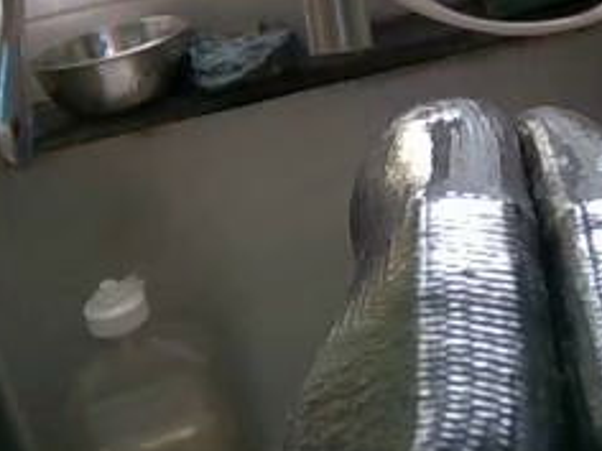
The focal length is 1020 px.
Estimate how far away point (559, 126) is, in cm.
8.7
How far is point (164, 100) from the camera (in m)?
0.535
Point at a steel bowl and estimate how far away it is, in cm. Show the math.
Pixel: (110, 70)
Opposite edges: (46, 91), (187, 44)
Size in pixels = √((187 - 46)² + (91 - 44)²) = 149 px
Physical size ≈ 7.5 cm
Distance from the camera = focal length · physical size / size in pixels = 1020 · 7.5 / 149 = 51.3 cm
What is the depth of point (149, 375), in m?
0.492
